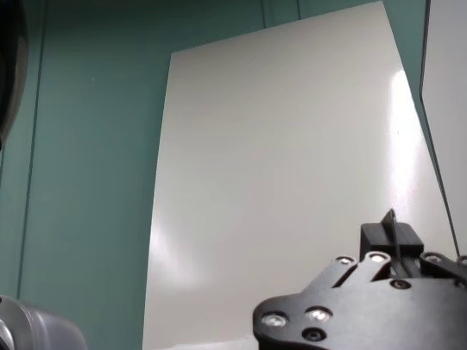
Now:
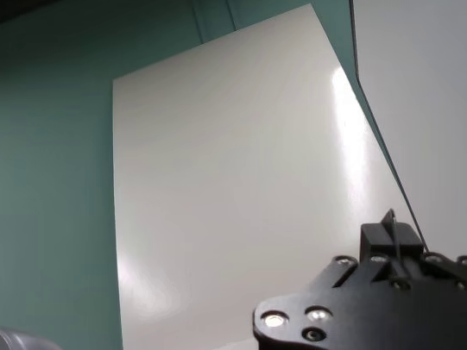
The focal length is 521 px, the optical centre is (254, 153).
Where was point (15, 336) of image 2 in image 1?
[37, 314]
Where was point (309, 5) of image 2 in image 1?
[380, 2]
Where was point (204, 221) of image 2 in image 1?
[240, 208]
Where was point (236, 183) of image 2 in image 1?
[277, 175]
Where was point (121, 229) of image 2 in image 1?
[159, 203]
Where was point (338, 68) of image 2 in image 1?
[400, 72]
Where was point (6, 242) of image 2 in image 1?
[50, 196]
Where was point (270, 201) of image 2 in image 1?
[309, 199]
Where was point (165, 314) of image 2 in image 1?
[189, 293]
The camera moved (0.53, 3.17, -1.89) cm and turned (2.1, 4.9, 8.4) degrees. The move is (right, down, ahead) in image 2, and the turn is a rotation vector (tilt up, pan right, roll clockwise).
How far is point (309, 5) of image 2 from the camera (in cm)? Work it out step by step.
In image 1: (380, 2)
Lens distortion: small
Corrected for the turn = (380, 2) rotated by (-2.1, -4.9, -8.4) degrees = (312, 11)
Parallax in y = 11 - 5 = 6 px, too small to triangulate
Depth by eye ≈ 191.1 cm
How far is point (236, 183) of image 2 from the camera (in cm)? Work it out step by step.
In image 1: (277, 175)
Lens distortion: small
Corrected for the turn = (277, 175) rotated by (-2.1, -4.9, -8.4) degrees = (237, 194)
Parallax in y = 194 - 183 = 11 px
Pixels from centre = 194 - 153 = 41 px
Depth = (focal length × move down - pixels from centre × move ahead) / parallax = (521 × 3.17 - 41 × (-1.89)) / 11 = (1651.57 - (-77.49)) / 11 = 1729.06 / 11 = 157.2 cm
